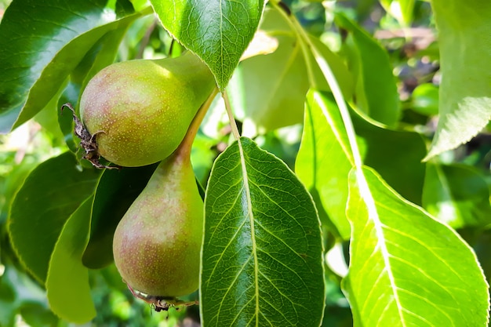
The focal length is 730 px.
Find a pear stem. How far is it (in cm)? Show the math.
Pixel: (194, 128)
Edges: (180, 158), (215, 88)
Span in the image = sqrt((215 - 180)^2 + (158 - 88)^2) = 78 px
Actual span ≈ 2.8 cm
Depth = focal length * actual span / span in the image = 730 * 2.8 / 78 = 26.2 cm
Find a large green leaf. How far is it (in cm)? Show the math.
Pixel: (337, 158)
Edges: (301, 146), (423, 176)
Span in the image = sqrt((423 - 301)^2 + (176 - 146)^2) = 126 px
Actual span ≈ 5.1 cm
Depth = focal length * actual span / span in the image = 730 * 5.1 / 126 = 29.5 cm
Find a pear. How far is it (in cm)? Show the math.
Pixel: (163, 232)
Edges: (150, 295), (179, 150)
Span in the image = sqrt((179 - 150)^2 + (295 - 150)^2) = 148 px
Actual span ≈ 4.9 cm
Depth = focal length * actual span / span in the image = 730 * 4.9 / 148 = 24.2 cm
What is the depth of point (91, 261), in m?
0.281
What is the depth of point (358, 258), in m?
0.245
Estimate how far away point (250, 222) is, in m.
0.239
